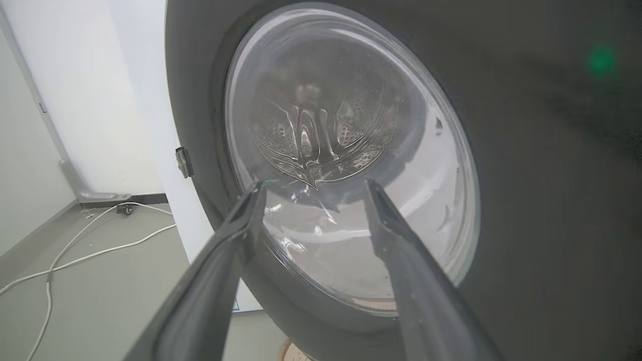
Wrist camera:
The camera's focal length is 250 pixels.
[request] Find the depth of the surface at column 105, row 194. A rough figure will do.
[reply] Around 1034 mm
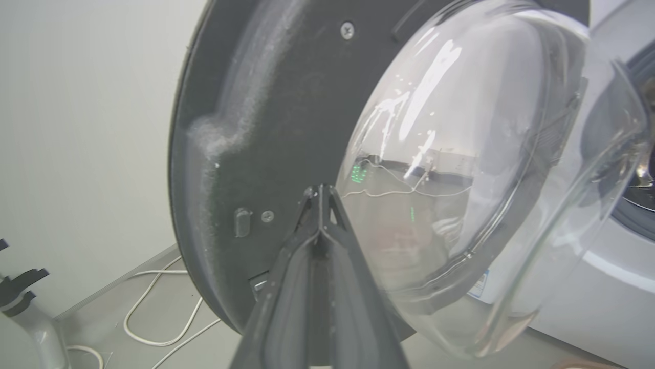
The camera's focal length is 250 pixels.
[request] Find the depth of the surface at column 190, row 340. A rough figure will do.
[reply] Around 617 mm
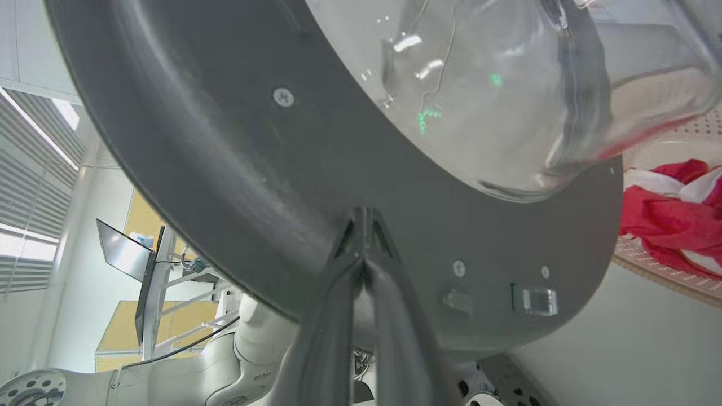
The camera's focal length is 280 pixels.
[request] Find the depth of the surface at column 633, row 351. A rough figure will do.
[reply] Around 428 mm
